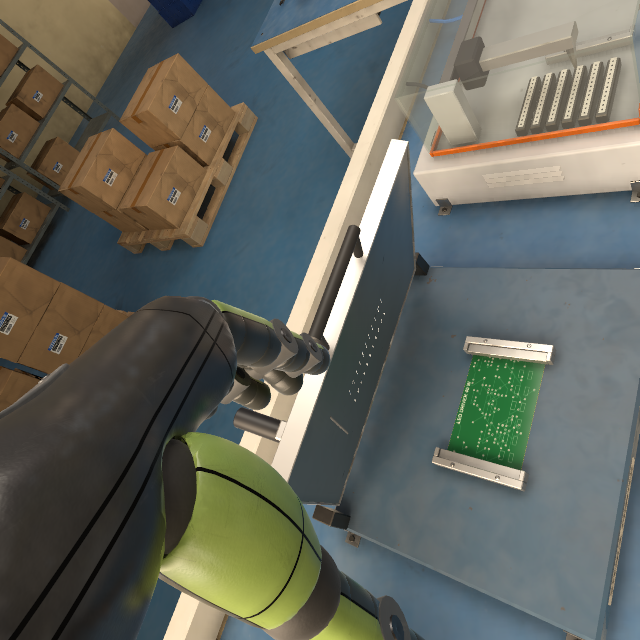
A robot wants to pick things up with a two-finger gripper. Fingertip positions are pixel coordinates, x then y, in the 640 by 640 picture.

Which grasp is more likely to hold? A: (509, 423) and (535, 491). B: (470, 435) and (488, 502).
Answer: B

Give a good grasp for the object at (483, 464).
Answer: [[475, 485], [484, 450]]

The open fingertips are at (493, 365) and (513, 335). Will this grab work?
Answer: Yes

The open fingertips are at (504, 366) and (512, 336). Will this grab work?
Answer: Yes

